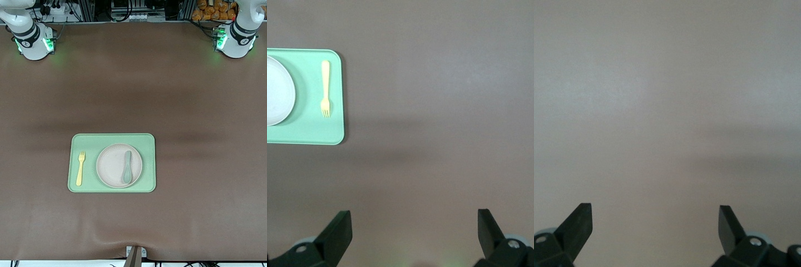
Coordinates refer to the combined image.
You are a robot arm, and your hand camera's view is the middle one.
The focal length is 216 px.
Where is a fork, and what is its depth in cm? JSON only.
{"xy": [325, 89], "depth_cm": 60.0}
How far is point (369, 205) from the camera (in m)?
0.67
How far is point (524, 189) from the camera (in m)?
0.64
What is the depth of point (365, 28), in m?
0.57
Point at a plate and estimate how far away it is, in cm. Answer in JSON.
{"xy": [272, 92], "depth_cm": 60.3}
